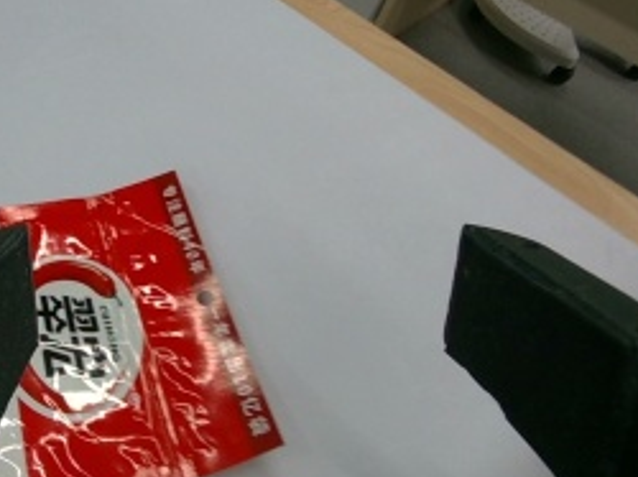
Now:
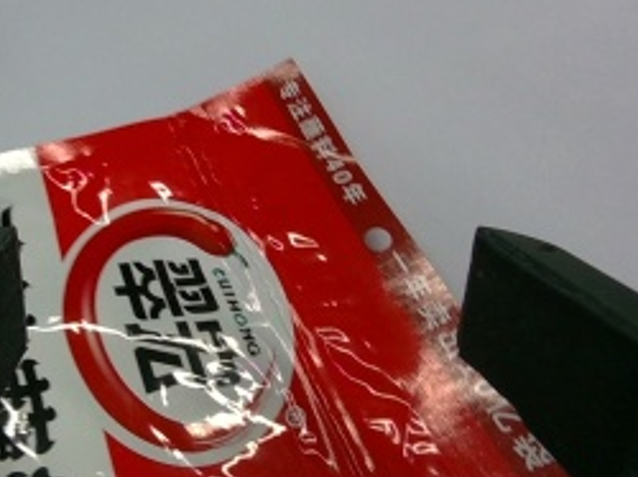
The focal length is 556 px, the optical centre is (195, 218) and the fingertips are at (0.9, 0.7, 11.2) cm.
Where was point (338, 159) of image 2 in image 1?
[191, 242]
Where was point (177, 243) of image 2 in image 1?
[79, 286]
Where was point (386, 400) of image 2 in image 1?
[187, 393]
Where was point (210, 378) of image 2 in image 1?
[86, 372]
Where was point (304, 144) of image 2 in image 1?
[172, 230]
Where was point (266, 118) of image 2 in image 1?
[152, 209]
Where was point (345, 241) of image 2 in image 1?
[186, 297]
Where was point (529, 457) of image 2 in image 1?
[256, 429]
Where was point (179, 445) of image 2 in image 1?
[62, 409]
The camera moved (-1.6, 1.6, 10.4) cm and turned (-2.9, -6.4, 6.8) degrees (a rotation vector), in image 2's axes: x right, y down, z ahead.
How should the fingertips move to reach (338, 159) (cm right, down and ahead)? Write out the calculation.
Match in image 1: (191, 242)
Lens distortion: small
Corrected for the turn = (191, 242) rotated by (2.9, 6.4, -6.8) degrees = (254, 211)
Parallax in x = 254 − 338 = -84 px
Pixels from centre = 254 − 195 = 59 px
Depth = (focal length × move right − pixels from centre × move ahead) / parallax = (556 × (-1.6) − 59 × 10.4) / (-84) = (-889.6 − 613.6) / (-84) = -1503.2 / (-84) = 17.9 cm
Right of the camera = (x − centre x) × depth / focal length = (338 − 195) × 17.9 / 556 = 4.6 cm
Down from the camera = (y − centre y) × depth / focal length = (159 − 218) × 17.9 / 556 = -1.9 cm
Offset = (right, down, depth) − fingertips = (4.6, -1.9, 17.9) − (0.9, 0.7, 11.2) = (3.7, -2.6, 6.7) cm
Between the fingers? no
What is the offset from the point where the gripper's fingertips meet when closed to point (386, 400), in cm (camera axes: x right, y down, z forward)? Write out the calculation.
Match in image 1: (187, 393)
Lens distortion: small
Corrected for the turn = (187, 393) rotated by (2.9, 6.4, -6.8) degrees = (268, 360)
Parallax in x = 268 − 386 = -118 px
Pixels from centre = 268 − 195 = 73 px
Depth = (focal length × move right − pixels from centre × move ahead) / parallax = (556 × (-1.6) − 73 × 10.4) / (-118) = (-889.6 − 759.2) / (-118) = -1648.8 / (-118) = 14.0 cm
Right of the camera = (x − centre x) × depth / focal length = (386 − 195) × 14.0 / 556 = 4.8 cm
Down from the camera = (y − centre y) × depth / focal length = (400 − 218) × 14.0 / 556 = 4.6 cm
Offset = (right, down, depth) − fingertips = (4.8, 4.6, 14.0) − (0.9, 0.7, 11.2) = (3.9, 3.9, 2.8) cm
Between the fingers? no
